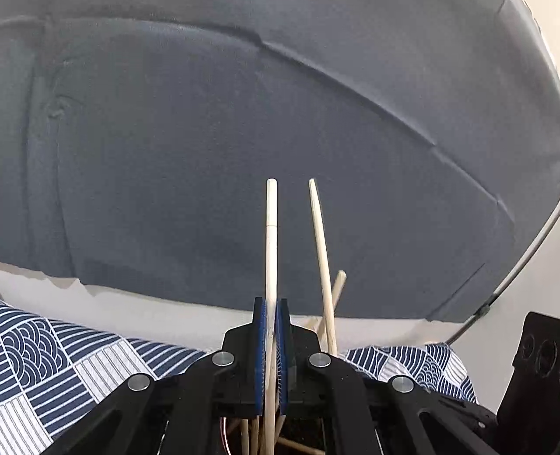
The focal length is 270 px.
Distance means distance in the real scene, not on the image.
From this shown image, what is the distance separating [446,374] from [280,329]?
556 millimetres

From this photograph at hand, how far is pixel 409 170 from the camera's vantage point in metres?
0.27

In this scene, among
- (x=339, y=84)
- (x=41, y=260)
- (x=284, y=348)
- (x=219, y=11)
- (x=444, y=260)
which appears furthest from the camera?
(x=444, y=260)

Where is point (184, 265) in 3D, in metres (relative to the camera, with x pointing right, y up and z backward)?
(-0.109, -0.043, -0.293)

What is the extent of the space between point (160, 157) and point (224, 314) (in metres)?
0.24

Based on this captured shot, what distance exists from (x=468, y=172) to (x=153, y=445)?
0.40 meters

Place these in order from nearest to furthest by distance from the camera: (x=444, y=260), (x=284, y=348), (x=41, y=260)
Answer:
(x=284, y=348) < (x=41, y=260) < (x=444, y=260)

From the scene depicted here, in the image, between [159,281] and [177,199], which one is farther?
[159,281]

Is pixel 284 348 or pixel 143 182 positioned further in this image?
pixel 143 182

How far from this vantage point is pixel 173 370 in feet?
0.85

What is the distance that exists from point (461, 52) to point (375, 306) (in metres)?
0.41

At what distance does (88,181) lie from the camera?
0.20m

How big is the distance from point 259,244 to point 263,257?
21 millimetres

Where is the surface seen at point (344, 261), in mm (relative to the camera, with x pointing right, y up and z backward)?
(83, -44, -341)

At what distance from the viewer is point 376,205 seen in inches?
11.51

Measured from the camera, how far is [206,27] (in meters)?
0.15

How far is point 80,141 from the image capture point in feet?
0.59

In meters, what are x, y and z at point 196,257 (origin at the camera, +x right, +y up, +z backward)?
(-0.093, -0.032, -0.288)

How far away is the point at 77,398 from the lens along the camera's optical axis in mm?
173

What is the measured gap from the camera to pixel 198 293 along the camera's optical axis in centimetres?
32.6

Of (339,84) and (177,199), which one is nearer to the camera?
(339,84)

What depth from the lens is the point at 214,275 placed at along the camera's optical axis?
1.021ft

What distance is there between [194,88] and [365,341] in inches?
18.43
